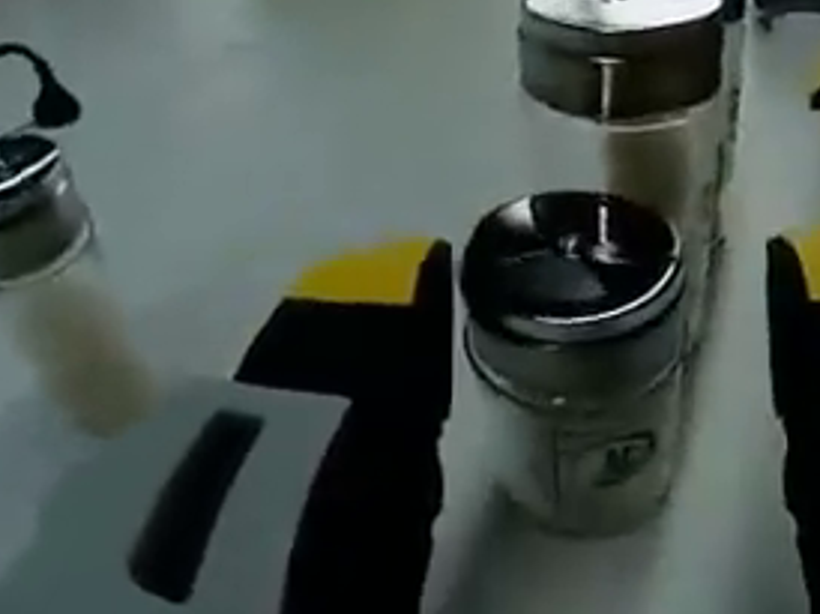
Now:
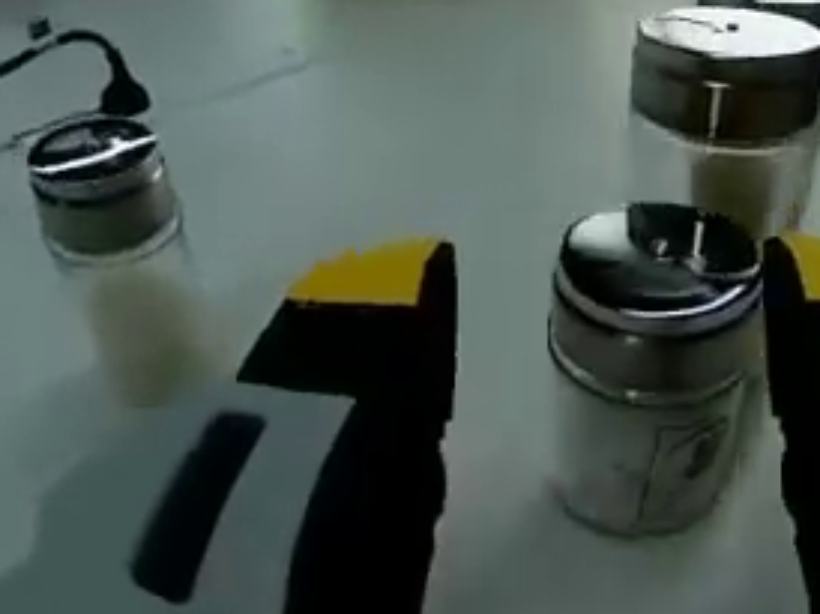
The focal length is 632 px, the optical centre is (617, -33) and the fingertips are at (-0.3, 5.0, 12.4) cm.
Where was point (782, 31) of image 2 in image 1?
out of view
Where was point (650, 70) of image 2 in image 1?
[539, 48]
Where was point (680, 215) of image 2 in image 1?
[582, 203]
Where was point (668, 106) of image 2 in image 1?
[561, 85]
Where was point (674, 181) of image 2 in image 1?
[583, 163]
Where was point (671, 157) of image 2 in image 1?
[575, 137]
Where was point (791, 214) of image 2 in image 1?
[711, 188]
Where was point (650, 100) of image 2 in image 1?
[542, 79]
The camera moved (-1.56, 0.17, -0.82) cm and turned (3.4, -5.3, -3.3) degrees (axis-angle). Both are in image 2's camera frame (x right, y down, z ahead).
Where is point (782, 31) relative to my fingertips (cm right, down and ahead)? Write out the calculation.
In image 1: out of view, so can't triangulate
Estimated depth: about 17.7 cm
Right of the camera: about 4.8 cm
Down from the camera: about 1.8 cm
From the fingertips = (right, down, depth) - fingertips = (4.8, 1.8, 17.7) - (-0.3, 5.0, 12.4) = (5.1, -3.2, 5.3) cm
Between the fingers? no
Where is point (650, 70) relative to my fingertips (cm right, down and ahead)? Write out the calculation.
In image 1: (539, 48)
Lens distortion: small
Without the rotation = (539, 48) rotated by (-3.4, 5.3, 3.3) degrees = (592, 83)
Disparity in x = 592 - 650 = -58 px
Pixels from centre = 592 - 617 = -25 px
Depth = (focal length * move right - pixels from centre * move ahead) / disparity = (632 * (-1.56) - (-25) * (-0.82)) / (-58) = (-985.92 - 20.5) / (-58) = -1006.42 / (-58) = 17.4 cm
Right of the camera = (x - centre x) * depth / focal length = (650 - 617) * 17.4 / 632 = 0.9 cm
Down from the camera = (y - centre y) * depth / focal length = (70 - (-33)) * 17.4 / 632 = 2.8 cm
From the fingertips = (right, down, depth) - fingertips = (0.9, 2.8, 17.4) - (-0.3, 5.0, 12.4) = (1.2, -2.2, 5.0) cm
Between the fingers? no
